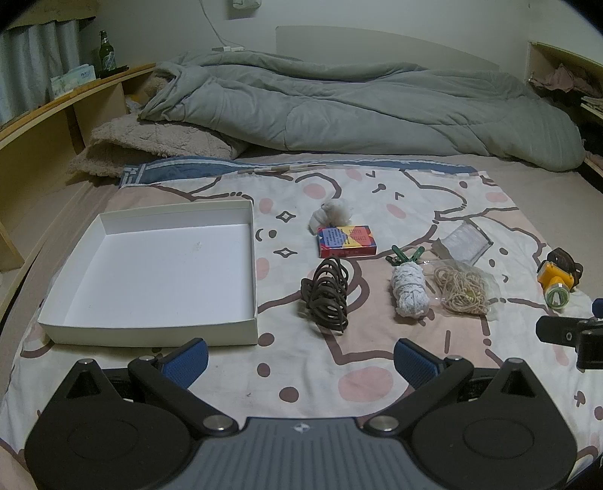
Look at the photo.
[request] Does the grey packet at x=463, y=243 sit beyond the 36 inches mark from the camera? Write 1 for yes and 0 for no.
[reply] 0
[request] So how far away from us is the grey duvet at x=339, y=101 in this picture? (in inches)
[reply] ~29.7 inches
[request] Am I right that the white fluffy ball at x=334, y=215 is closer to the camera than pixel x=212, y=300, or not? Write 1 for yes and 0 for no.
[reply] 0
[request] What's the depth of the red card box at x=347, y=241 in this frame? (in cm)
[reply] ~45.1 centimeters
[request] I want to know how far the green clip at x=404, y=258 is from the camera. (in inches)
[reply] ~16.2 inches
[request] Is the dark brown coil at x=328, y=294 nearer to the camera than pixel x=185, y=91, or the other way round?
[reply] the dark brown coil at x=328, y=294
